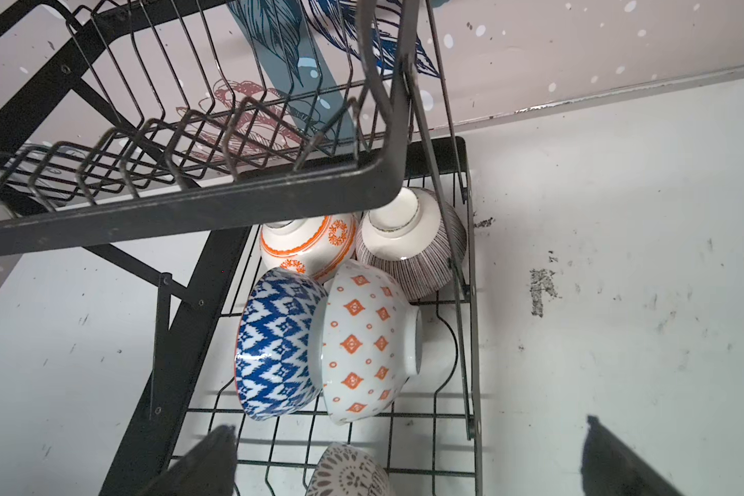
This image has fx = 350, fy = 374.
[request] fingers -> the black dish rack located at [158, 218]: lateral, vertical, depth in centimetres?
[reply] left by 9.3, up by 3.7, forward by 6.0
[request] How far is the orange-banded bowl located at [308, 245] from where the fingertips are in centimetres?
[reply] 27.0
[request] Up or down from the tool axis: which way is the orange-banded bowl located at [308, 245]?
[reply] down
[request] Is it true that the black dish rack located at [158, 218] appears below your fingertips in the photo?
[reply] no
